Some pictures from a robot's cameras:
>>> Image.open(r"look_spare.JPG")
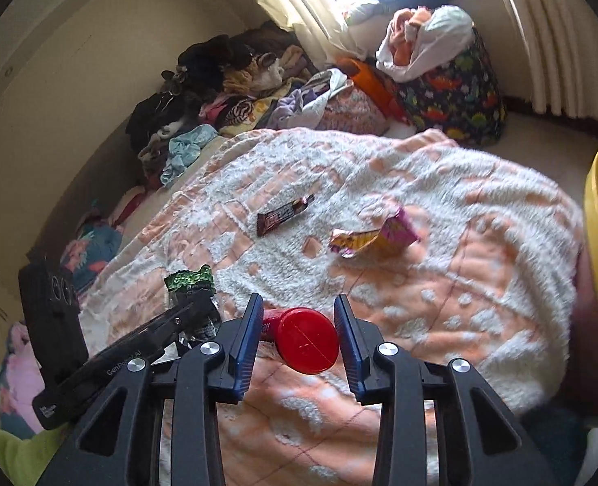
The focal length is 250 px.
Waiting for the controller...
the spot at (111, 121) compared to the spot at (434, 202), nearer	The spot at (434, 202).
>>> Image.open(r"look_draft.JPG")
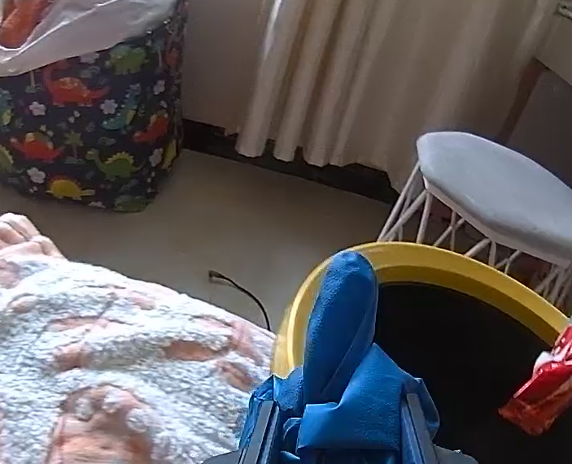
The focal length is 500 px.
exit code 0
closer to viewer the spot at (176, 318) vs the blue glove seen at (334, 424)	The blue glove seen at (334, 424).
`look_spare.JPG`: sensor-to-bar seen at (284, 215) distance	28.9 cm.
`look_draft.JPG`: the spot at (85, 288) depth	29.0 cm.
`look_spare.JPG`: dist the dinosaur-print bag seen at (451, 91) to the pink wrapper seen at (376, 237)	93.0 cm.
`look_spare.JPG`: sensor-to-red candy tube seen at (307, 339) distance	10.3 cm.
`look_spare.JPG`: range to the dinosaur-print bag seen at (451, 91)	69.4 cm.
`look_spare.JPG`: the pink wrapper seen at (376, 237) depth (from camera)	18.9 cm.
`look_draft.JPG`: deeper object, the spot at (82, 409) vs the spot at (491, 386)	The spot at (491, 386).
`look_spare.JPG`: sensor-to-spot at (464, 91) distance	66.4 cm.
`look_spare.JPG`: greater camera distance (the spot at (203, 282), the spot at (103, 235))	The spot at (103, 235).
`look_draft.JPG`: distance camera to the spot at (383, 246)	33.6 cm.
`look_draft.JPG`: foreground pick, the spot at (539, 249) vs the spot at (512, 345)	The spot at (512, 345).
